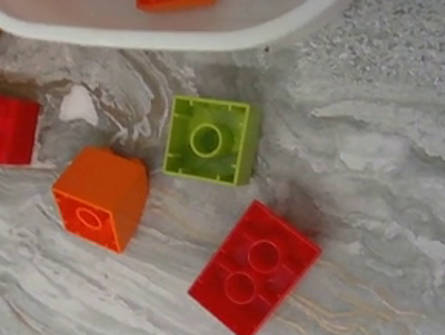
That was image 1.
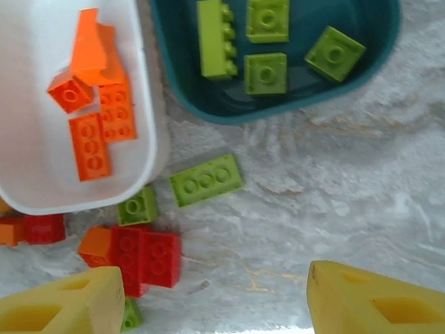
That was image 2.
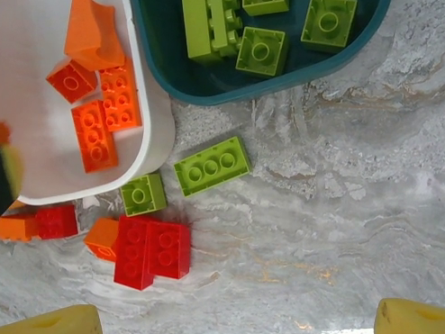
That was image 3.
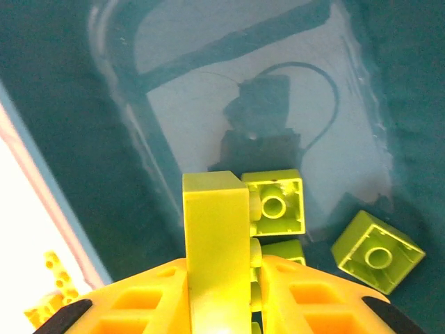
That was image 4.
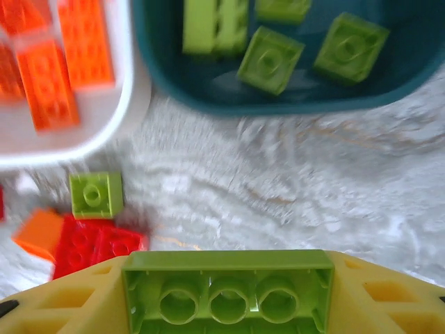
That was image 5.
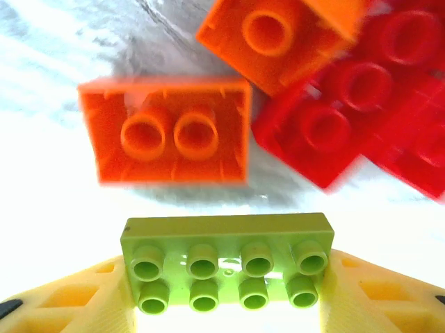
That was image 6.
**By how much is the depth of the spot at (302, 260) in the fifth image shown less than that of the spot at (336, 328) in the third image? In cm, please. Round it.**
19 centimeters.

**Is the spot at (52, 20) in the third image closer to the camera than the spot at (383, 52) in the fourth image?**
No.

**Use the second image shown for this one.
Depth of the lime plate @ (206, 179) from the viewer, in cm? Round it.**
32 centimeters.

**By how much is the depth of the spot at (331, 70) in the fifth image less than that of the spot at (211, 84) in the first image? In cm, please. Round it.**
9 centimeters.

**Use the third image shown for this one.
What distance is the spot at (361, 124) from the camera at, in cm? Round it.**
26 centimeters.

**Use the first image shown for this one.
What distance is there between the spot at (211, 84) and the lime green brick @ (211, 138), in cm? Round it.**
3 centimeters.

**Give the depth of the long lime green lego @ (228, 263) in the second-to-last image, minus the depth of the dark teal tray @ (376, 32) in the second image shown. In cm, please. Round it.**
-17 centimeters.

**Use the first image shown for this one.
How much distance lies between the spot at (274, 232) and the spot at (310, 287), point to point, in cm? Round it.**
3 centimeters.

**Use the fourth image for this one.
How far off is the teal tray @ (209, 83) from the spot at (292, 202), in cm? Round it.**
8 centimeters.

